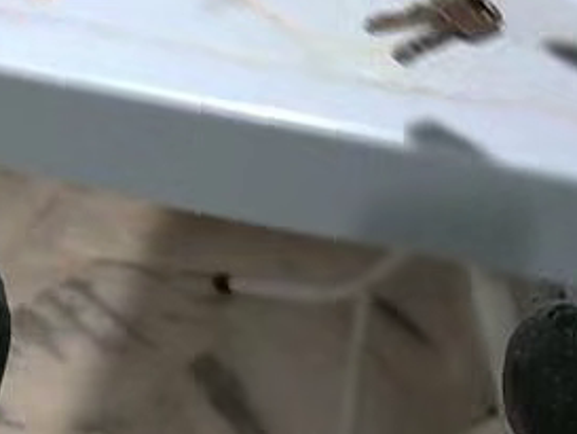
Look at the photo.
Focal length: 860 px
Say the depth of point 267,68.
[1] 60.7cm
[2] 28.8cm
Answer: 2
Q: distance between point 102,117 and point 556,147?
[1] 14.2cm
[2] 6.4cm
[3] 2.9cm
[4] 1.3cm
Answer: 1
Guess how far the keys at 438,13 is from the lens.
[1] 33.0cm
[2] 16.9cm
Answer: 1
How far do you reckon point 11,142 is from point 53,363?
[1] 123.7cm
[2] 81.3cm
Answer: 2
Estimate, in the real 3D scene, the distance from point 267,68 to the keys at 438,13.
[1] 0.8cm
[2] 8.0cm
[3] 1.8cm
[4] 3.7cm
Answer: 2
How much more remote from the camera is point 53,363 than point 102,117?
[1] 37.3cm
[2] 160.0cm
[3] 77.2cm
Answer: 3
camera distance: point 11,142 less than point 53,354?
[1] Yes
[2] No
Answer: 1
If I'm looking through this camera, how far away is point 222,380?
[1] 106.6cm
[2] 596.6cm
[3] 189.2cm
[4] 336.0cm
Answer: 1
